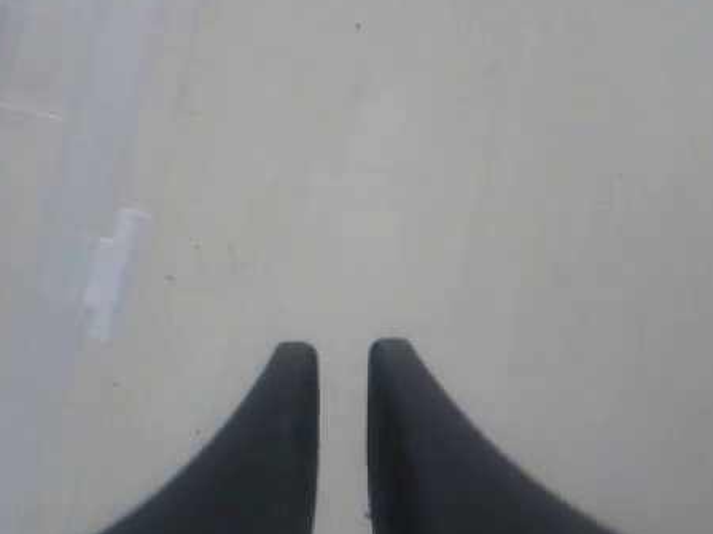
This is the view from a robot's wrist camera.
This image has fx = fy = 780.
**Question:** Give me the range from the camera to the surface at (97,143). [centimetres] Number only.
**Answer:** 34.0

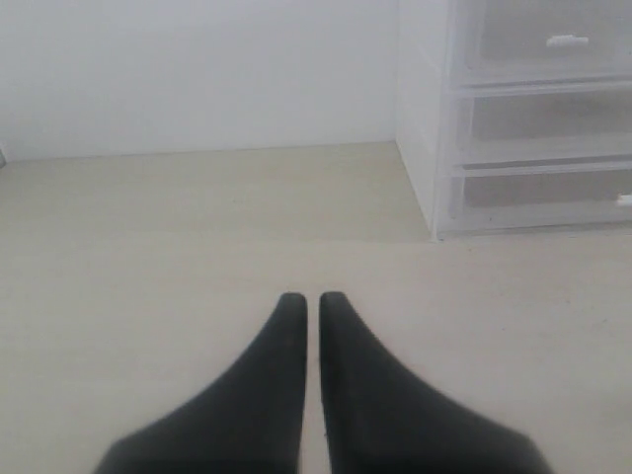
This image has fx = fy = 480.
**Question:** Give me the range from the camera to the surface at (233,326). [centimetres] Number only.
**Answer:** 38.3

